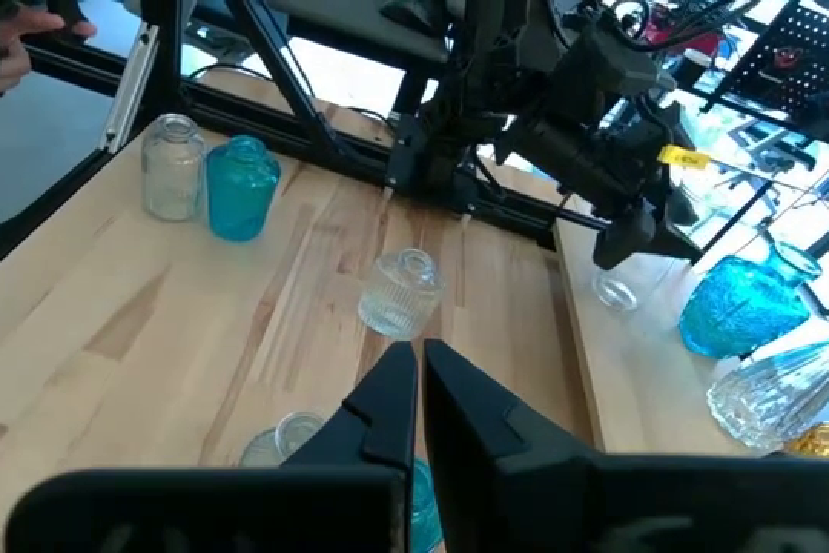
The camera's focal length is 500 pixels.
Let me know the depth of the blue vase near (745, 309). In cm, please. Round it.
Around 47 centimetres.

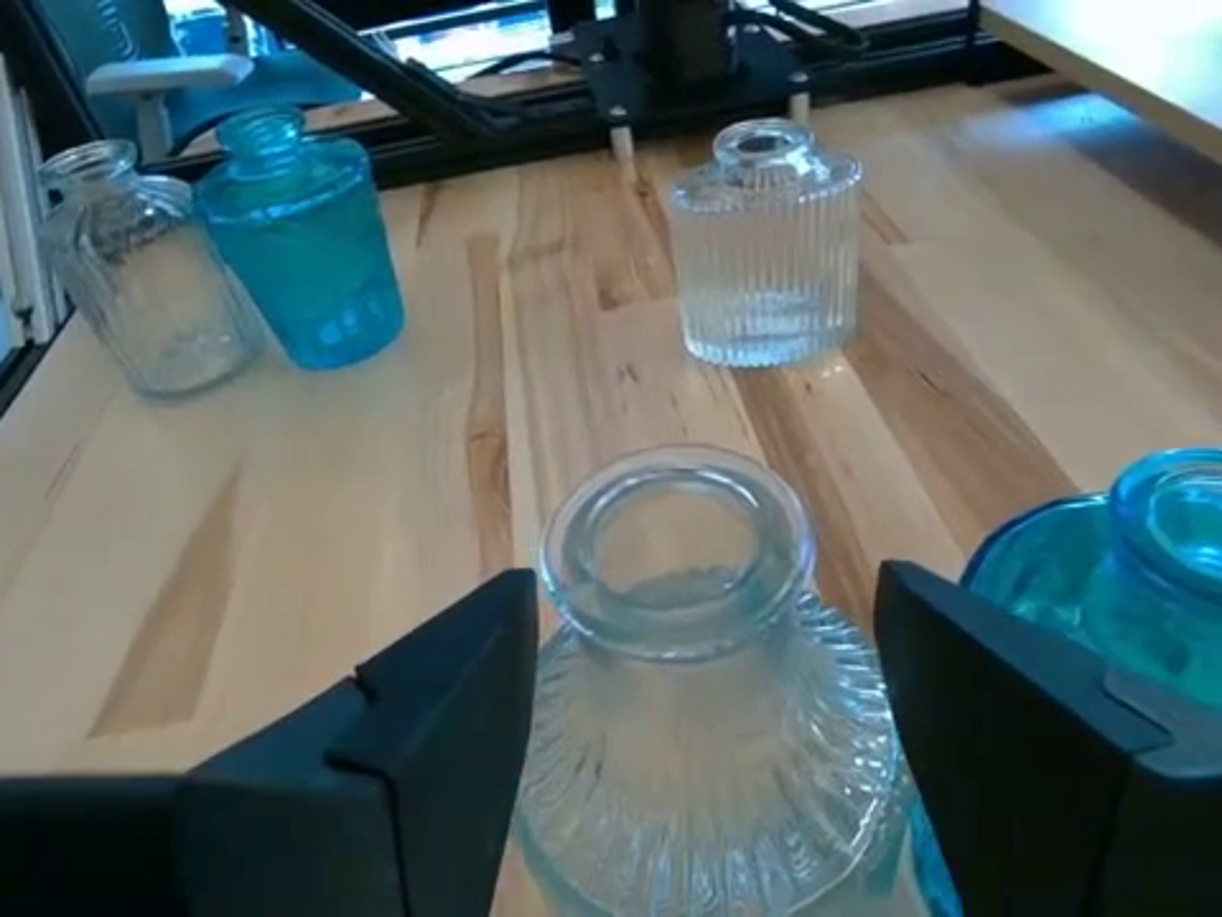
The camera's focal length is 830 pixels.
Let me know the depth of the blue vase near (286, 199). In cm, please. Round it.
Around 31 centimetres.

